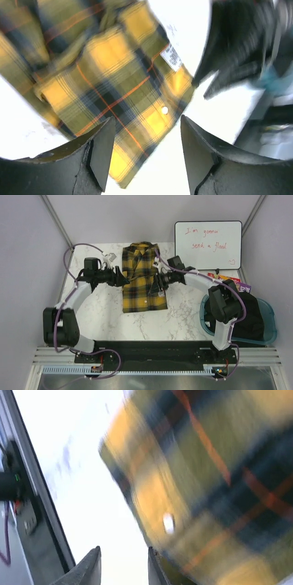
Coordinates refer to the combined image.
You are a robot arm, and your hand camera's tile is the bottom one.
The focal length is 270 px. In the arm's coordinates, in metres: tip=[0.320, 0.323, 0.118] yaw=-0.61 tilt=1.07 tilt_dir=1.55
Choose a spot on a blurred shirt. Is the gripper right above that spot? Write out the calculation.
Blurred shirt: pixel (238, 477)
Where the gripper would land: (196, 541)
Offset right in the image ≈ 0.037 m
Offset up in the image ≈ 0.045 m
Image right, in the arm's axes = (cos(yaw), sin(yaw)) = (cos(-0.61), sin(-0.61)) = (0.820, -0.573)
Image up, in the arm's axes = (-sin(yaw), cos(yaw)) = (0.573, 0.820)
Move = offset right × image right + offset up × image up = 0.037 × (0.820, -0.573) + 0.045 × (0.573, 0.820) = (0.056, 0.016) m
Goal = tip + move = (0.320, 0.323) + (0.056, 0.016) = (0.376, 0.339) m
Distance to move = √(0.056² + 0.016²) = 0.058 m
Lined up (within 0.02 m)? 0.058 ≥ 0.02, so no
